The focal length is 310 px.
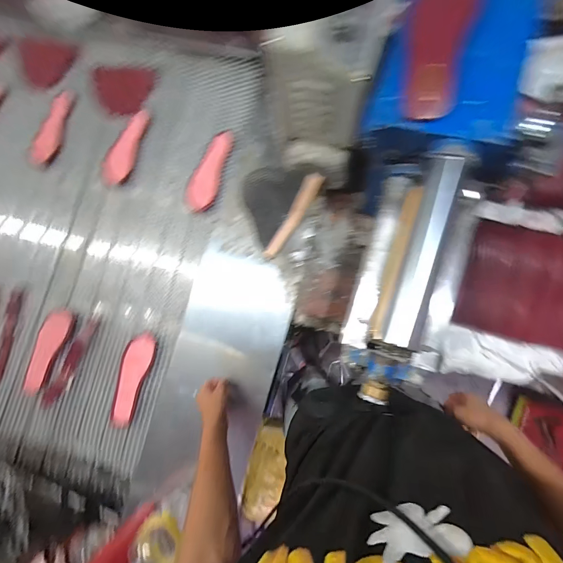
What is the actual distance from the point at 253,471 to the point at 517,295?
791mm

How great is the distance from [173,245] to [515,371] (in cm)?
84.2

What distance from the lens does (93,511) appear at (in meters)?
0.750

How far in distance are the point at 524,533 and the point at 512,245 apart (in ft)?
1.792

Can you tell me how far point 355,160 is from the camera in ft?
1.928

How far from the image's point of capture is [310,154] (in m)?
0.605

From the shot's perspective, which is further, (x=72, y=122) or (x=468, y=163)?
(x=72, y=122)

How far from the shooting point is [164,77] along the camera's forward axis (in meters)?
0.839

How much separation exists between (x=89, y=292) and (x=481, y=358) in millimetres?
964

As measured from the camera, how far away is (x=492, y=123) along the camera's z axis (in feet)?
1.275

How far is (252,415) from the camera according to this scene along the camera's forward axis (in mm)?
698

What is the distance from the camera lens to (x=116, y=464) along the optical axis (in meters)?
0.781

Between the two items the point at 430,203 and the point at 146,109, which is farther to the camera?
the point at 146,109

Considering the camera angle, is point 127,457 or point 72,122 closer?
point 127,457

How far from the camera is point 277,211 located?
2.528 ft

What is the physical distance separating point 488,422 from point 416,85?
552 mm

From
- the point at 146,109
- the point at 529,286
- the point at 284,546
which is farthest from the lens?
the point at 146,109

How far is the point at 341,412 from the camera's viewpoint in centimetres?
48.2

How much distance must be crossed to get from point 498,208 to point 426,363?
49.3 centimetres

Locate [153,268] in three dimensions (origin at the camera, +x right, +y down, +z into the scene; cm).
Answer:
(-34.1, -3.5, 82.6)

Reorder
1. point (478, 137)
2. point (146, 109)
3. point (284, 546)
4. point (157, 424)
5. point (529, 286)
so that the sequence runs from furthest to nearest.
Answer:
1. point (146, 109)
2. point (157, 424)
3. point (529, 286)
4. point (478, 137)
5. point (284, 546)

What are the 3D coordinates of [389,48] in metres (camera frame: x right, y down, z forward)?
(0.150, -0.322, 0.428)

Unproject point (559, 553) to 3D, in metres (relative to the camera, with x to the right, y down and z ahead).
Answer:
(0.176, 0.172, 0.196)
